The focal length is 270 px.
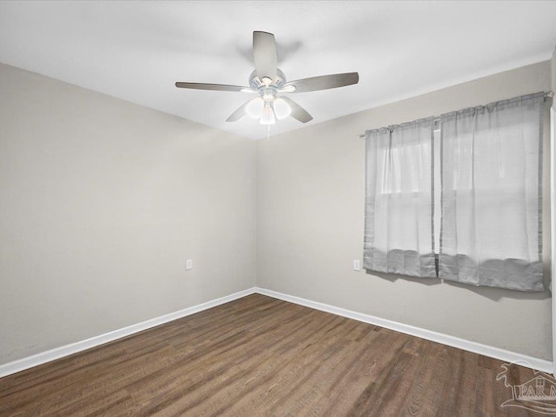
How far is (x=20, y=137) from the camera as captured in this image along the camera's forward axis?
2193mm

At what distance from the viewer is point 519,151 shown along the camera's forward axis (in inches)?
87.0

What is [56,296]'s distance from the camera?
236 centimetres

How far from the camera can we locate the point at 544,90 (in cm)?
216

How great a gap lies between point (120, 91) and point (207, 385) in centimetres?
269

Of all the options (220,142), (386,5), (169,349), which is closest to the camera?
(386,5)

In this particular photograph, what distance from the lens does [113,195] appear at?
2.71 m

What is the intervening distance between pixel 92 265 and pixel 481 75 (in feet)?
12.8

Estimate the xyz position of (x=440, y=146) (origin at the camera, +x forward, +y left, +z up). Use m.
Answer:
(2.59, -1.54, 0.58)

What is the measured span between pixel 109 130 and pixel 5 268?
1.44m

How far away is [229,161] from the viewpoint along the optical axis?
3.82m

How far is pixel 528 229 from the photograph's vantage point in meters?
2.17

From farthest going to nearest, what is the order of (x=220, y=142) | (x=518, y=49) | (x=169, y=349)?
(x=220, y=142) → (x=169, y=349) → (x=518, y=49)

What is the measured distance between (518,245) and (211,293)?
10.6 feet

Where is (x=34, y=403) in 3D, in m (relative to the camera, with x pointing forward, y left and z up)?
(1.80, 1.61, -1.29)

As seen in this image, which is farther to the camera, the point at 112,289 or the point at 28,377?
the point at 112,289

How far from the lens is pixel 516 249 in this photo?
2.22 metres

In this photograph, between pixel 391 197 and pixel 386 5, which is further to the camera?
pixel 391 197

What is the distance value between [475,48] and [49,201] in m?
3.61

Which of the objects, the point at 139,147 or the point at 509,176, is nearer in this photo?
the point at 509,176

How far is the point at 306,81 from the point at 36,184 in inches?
92.0

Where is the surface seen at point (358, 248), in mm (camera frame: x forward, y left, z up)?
(3166, -929, -465)

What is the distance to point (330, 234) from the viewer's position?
342cm
